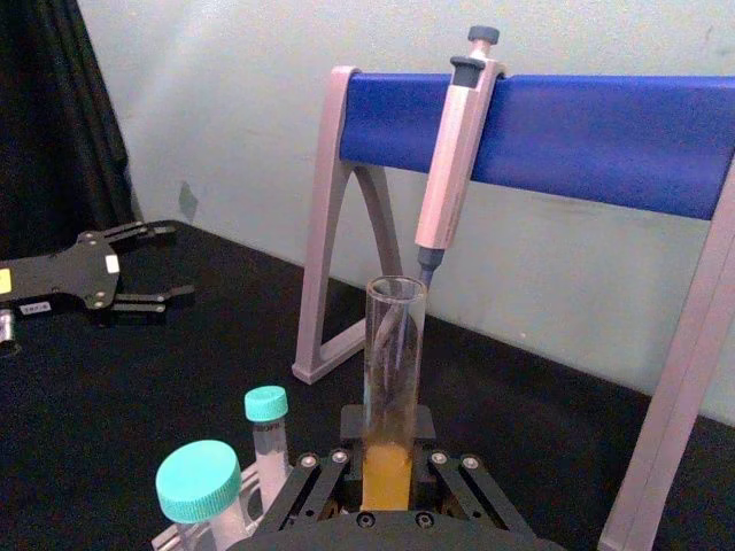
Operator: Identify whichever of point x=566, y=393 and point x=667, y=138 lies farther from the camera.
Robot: point x=566, y=393
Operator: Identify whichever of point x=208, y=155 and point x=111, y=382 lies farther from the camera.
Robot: point x=208, y=155
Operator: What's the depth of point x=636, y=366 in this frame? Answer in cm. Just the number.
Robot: 40.6
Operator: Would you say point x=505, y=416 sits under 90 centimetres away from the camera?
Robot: Yes.
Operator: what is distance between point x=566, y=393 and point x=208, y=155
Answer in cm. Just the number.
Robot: 61.6
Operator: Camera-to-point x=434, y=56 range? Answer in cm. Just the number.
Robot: 42.2
